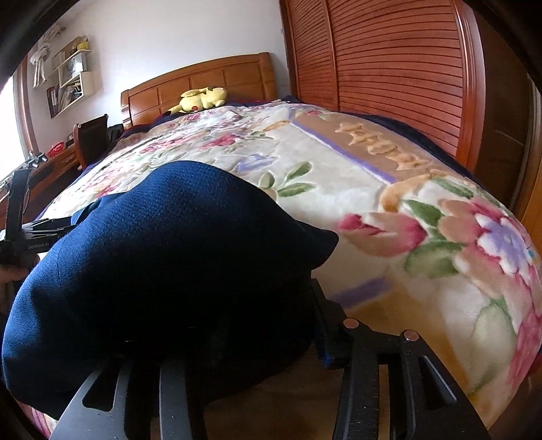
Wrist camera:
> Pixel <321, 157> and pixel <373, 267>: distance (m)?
0.251
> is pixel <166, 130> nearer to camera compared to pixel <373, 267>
no
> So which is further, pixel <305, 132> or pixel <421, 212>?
pixel <305, 132>
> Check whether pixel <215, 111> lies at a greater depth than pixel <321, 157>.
yes
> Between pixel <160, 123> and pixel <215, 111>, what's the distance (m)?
0.452
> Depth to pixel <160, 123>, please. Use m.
1.302
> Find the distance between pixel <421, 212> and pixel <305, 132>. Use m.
0.366
